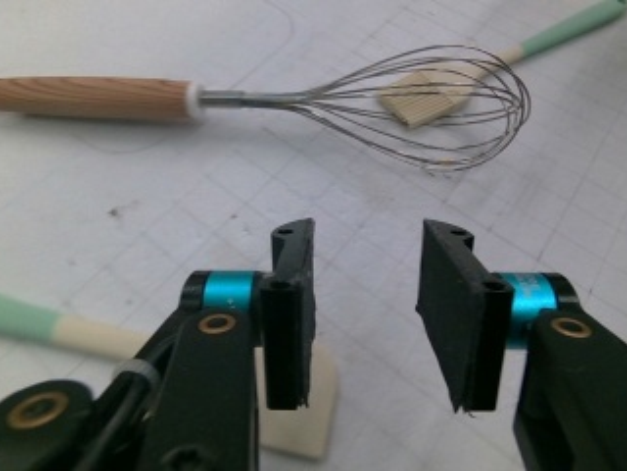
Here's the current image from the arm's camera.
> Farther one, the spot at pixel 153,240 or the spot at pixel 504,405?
The farther one is the spot at pixel 153,240.
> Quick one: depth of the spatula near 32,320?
Close to 162 mm.
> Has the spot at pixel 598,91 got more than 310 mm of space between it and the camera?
No.
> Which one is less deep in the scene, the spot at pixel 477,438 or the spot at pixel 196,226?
The spot at pixel 477,438 sits closer.
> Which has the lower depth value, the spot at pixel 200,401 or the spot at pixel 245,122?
the spot at pixel 200,401
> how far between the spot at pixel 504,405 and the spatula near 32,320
My estimate is 178 mm.
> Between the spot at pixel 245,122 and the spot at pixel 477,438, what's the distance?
They're about 173 mm apart.
